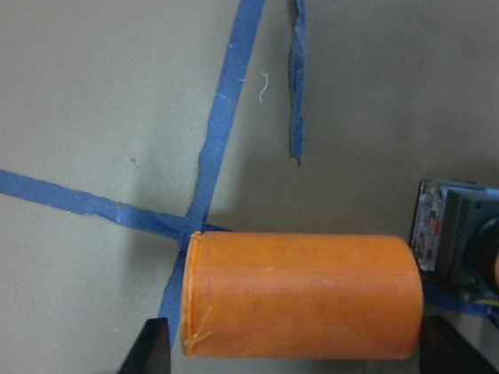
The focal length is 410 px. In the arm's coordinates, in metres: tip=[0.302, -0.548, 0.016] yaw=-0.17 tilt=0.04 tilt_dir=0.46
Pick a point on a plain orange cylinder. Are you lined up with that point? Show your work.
Plain orange cylinder: pixel (300, 293)
Where the gripper would land: (290, 325)
Offset right in the picture: about 0.002 m
Offset up in the picture: about 0.021 m
Picture right, in the arm's axes = (cos(yaw), sin(yaw)) = (cos(-0.17), sin(-0.17)) = (0.986, -0.169)
Picture up, in the arm's axes = (-sin(yaw), cos(yaw)) = (0.169, 0.986)
Move = offset right * picture right + offset up * picture up = 0.002 * (0.986, -0.169) + 0.021 * (0.169, 0.986) = (0.006, 0.020) m
Goal = tip + move = (0.302, -0.548) + (0.006, 0.020) = (0.308, -0.528) m
Distance to move = sqrt(0.006^2 + 0.020^2) = 0.021 m
Lined up (within 0.02 m)? 0.021 >= 0.02, so no
